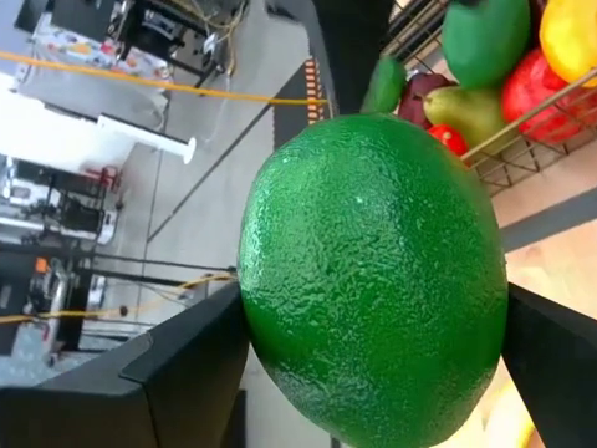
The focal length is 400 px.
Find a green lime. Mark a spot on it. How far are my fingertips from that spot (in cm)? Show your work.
Where the fingertips would meet: pixel (379, 298), depth ≈ 11.0 cm
Green lime: pixel (371, 280), depth ≈ 8.0 cm
Forward = object depth - fingertip depth = 8.0 - 11.0 = -3.0 cm
Right of the fingertips ≈ -0.4 cm
Down from the fingertips ≈ -0.9 cm
Straight-line distance = √(forward² + right² + down²) = √((-3.0)² + (-0.4)² + (-0.9)²) = 3.2 cm
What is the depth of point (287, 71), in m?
2.98
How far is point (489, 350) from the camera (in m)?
0.09
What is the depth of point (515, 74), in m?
0.32
